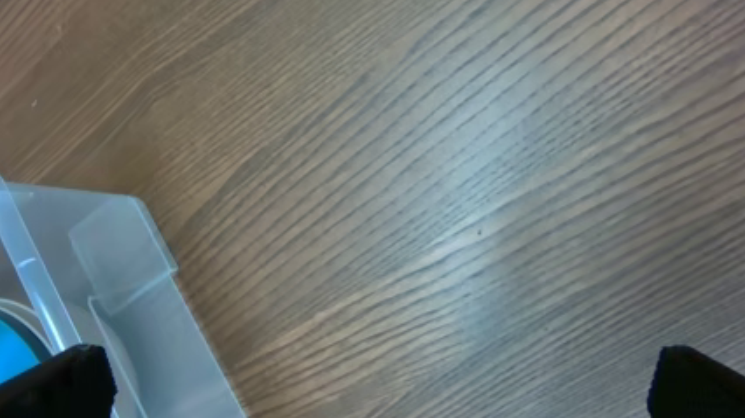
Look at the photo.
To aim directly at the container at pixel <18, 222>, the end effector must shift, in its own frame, down.
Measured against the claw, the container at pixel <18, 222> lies left.
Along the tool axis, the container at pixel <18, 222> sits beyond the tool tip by 0.193 meters.
